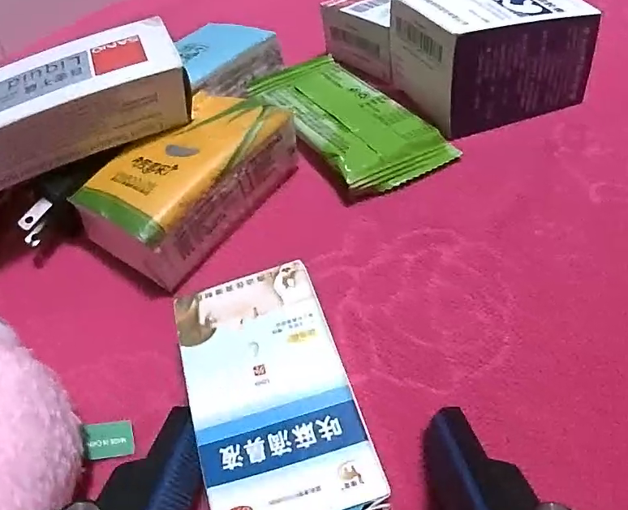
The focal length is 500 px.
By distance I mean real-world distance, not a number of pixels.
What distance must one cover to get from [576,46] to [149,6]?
337 millimetres

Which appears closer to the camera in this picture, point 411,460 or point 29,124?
point 411,460

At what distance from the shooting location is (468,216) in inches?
6.75

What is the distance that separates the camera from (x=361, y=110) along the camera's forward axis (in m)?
0.20

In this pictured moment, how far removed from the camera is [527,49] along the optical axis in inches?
6.94

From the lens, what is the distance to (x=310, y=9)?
31.1 cm

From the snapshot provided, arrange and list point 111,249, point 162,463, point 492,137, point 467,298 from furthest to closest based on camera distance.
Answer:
point 492,137, point 111,249, point 467,298, point 162,463

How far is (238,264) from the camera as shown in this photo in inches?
6.74

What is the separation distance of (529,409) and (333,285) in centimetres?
7.2

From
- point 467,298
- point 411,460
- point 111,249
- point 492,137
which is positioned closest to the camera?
point 411,460

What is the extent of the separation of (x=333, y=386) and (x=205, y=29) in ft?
0.69

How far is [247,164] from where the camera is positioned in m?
0.17

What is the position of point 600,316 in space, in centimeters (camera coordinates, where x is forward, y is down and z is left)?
(13.8, 1.8, -9.0)

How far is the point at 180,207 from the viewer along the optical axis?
0.503 ft

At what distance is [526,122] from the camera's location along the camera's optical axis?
0.665ft

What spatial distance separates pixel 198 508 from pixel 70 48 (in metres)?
0.17

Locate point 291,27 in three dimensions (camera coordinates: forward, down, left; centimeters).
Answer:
(29.4, -14.4, 1.4)

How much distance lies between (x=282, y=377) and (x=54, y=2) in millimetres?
425

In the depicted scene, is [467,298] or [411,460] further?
[467,298]

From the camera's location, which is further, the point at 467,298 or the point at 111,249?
the point at 111,249

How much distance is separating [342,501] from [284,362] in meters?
0.04

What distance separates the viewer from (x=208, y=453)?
0.11 meters

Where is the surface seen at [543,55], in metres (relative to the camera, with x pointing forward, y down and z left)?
(0.181, -0.085, -0.095)
